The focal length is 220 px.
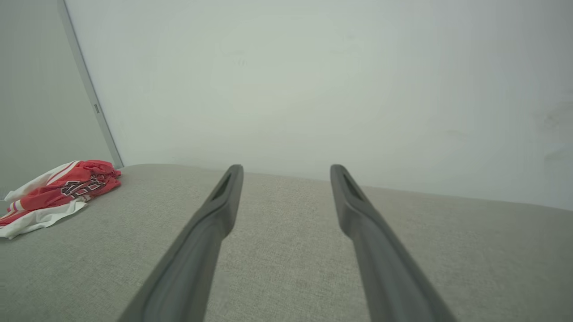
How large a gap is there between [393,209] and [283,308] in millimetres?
233

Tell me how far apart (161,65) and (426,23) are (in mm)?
770

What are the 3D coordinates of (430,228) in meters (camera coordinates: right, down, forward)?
(0.207, 0.101, 0.305)

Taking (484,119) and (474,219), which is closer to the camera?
(474,219)

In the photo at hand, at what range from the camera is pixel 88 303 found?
0.769 feet

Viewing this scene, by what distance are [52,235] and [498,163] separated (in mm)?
919

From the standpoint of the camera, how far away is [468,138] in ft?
1.645

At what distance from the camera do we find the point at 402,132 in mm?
547

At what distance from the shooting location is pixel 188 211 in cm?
38.1

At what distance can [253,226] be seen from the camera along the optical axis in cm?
33.1

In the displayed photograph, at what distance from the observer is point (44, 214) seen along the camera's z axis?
377mm

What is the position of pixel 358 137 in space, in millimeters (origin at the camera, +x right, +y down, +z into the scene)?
(198, -56, 589)

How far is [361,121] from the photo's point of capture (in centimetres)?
57.1

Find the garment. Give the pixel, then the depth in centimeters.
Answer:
[53, 192], 39.4 centimeters

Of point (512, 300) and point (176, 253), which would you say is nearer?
point (176, 253)

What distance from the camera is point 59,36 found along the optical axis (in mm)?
743

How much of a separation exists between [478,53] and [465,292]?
1.555 ft

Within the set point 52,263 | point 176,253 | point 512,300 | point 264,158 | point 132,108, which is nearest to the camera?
point 176,253
